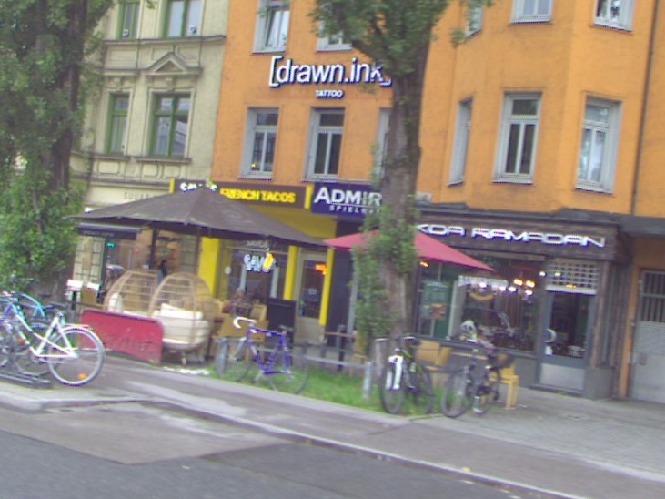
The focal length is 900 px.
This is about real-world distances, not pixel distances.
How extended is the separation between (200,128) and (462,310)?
9.21 meters

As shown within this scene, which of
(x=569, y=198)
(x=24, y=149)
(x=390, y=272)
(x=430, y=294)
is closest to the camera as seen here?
(x=390, y=272)

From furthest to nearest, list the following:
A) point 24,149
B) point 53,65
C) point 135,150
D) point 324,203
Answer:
point 135,150 → point 324,203 → point 24,149 → point 53,65

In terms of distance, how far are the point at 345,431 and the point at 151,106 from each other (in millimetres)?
18254

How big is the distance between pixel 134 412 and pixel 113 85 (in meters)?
19.2

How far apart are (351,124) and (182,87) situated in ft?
18.9

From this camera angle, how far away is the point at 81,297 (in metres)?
24.2

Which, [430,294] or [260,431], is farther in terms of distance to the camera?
[430,294]

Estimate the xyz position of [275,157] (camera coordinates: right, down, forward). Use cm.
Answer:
(-156, -237, 2415)

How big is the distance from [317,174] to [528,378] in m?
8.17

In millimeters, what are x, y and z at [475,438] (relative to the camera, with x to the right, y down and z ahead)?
(1738, 2220, 10883)

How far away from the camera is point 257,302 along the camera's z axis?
1030 inches

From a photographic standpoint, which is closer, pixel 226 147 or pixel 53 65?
pixel 53 65

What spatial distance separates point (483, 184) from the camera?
770 inches

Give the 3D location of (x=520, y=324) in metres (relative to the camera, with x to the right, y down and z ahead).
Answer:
(5.41, 2.09, 25.98)

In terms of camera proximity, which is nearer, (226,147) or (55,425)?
(55,425)

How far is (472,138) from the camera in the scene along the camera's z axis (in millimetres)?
20062

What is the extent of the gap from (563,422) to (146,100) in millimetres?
17008

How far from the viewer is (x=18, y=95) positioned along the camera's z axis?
16.6 m

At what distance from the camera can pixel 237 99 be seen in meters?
25.0

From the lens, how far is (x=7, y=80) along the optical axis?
52.5ft

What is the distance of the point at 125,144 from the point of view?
2785 cm

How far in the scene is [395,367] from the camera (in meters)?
12.3
